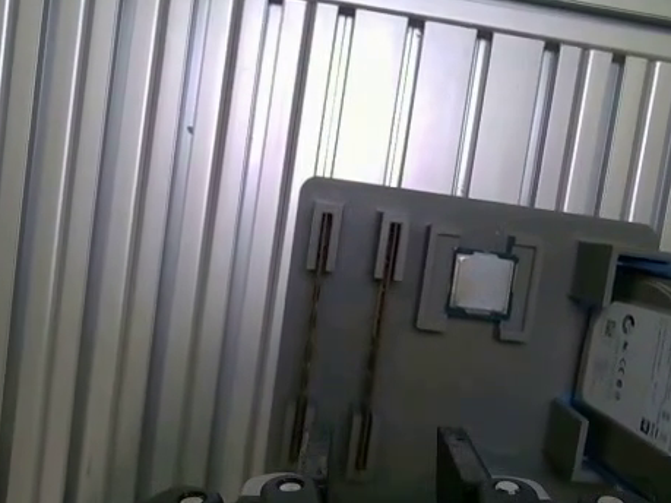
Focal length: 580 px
What's the camera depth reading for the bare slatted table seen at x=97, y=274? -> Around 33 centimetres.
Can you tell how far the spot at pixel x=464, y=358 is from the camera? -> Around 33 centimetres.
Say the depth of the square processor chip seen at x=478, y=281. -> Around 31 centimetres.
Distance of the gray tray seen at x=461, y=391 from the lens? -> Around 33 centimetres.
Estimate how far from the lens the ram seen at x=310, y=337 is. -> Around 32 centimetres.
For this image, determine the depth of the spot at pixel x=515, y=421. -> Around 33 centimetres.
Depth-wise, which is further back, the spot at pixel x=388, y=70 or the spot at pixel x=670, y=366? -> The spot at pixel x=388, y=70.
